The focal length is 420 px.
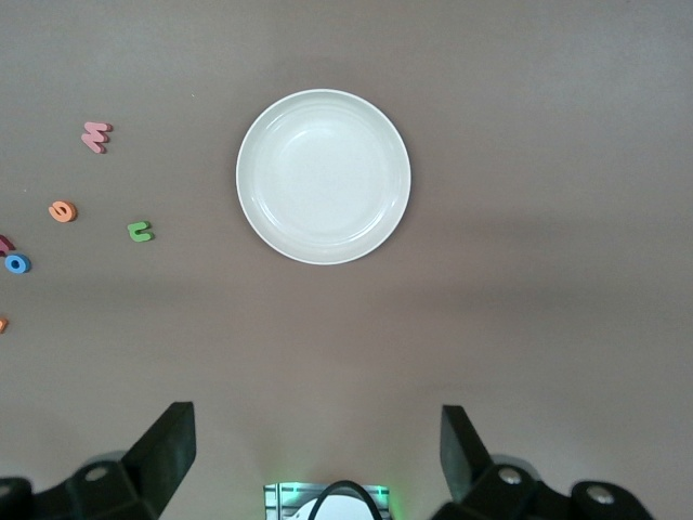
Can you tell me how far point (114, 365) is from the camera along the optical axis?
58.5cm

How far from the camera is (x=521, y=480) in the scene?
101mm

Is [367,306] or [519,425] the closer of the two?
[367,306]

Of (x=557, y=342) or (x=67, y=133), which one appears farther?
(x=557, y=342)

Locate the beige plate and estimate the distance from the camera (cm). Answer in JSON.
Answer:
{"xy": [325, 176], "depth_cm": 49.5}

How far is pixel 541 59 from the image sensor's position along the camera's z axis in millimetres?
459

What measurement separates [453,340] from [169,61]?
487mm

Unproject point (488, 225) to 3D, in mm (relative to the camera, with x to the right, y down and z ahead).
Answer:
(173, -44, 519)

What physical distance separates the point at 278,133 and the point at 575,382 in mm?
528

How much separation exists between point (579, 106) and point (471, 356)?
1.116 feet

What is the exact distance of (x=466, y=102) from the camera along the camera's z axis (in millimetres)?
473

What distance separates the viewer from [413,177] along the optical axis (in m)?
0.500

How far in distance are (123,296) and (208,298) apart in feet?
0.367

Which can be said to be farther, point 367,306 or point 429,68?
point 367,306

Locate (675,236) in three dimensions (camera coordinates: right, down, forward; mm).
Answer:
(412, -32, 524)

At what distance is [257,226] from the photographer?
496mm

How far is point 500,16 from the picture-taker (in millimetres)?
446

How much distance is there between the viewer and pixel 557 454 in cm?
63.6
